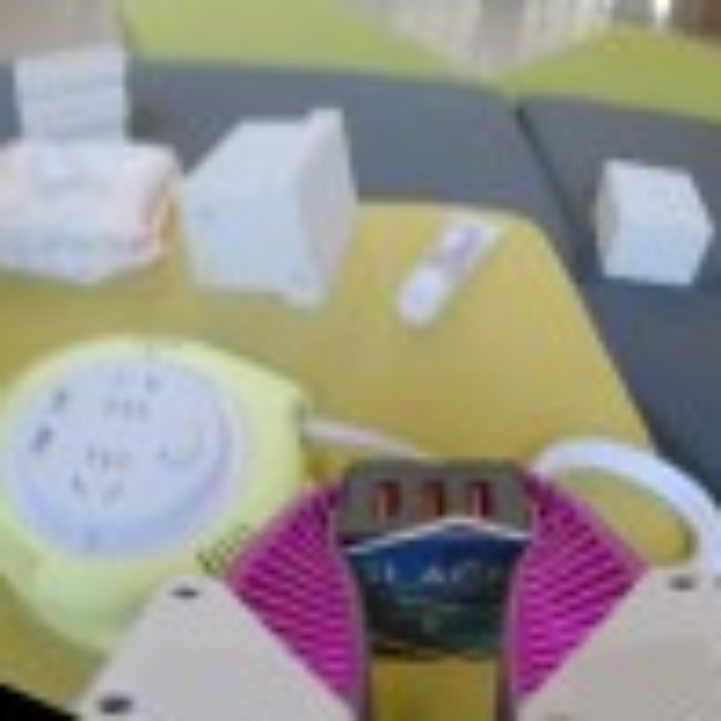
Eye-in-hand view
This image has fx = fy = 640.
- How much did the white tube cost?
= I can't tell the tube's price from the photo.
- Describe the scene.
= A gripper with ribbed fingers is around a dark box-like item with three orange slots on top, above a yellow surface. Nearby are a round, pale green power outlet unit with a white cable, a small white tube, a white box-like object and a soft-looking white package. Grey and green surfaces are behind, with another white block on the right.
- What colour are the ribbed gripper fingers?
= Magenta or purple.
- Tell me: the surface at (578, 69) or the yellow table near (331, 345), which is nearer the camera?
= yellow table near (331, 345)
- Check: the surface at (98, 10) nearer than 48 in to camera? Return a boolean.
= false
